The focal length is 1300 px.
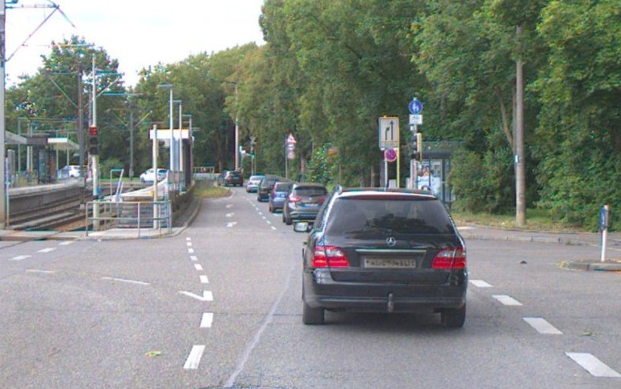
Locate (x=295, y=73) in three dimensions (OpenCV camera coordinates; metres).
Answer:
(-0.78, -5.99, 67.59)

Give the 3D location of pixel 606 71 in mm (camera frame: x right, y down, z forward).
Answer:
(8209, -3254, 35916)

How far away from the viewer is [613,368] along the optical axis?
1140 cm

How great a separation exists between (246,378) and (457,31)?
35480mm

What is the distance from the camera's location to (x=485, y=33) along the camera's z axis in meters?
41.3

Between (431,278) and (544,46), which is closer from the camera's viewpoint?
(431,278)

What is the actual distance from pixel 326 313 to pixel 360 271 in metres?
1.04

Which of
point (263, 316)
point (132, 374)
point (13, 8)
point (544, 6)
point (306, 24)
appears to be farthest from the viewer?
point (306, 24)

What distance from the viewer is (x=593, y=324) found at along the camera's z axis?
14.9m

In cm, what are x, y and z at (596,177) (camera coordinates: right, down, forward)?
(854, -47, 3878)

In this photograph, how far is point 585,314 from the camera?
52.2 feet

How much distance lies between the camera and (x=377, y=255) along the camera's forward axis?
13.0 m

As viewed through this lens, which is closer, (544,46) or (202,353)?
(202,353)

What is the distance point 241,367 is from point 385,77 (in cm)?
5022

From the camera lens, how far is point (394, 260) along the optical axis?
42.9 ft

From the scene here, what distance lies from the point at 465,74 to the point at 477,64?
0.85m

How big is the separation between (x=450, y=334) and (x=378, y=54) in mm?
46420

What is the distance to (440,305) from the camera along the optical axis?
13.1 m

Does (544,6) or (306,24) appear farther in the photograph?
(306,24)

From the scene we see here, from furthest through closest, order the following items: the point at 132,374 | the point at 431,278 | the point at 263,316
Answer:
the point at 263,316, the point at 431,278, the point at 132,374

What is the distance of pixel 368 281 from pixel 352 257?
0.27m

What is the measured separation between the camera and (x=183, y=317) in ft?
49.2

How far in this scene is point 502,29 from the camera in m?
39.8
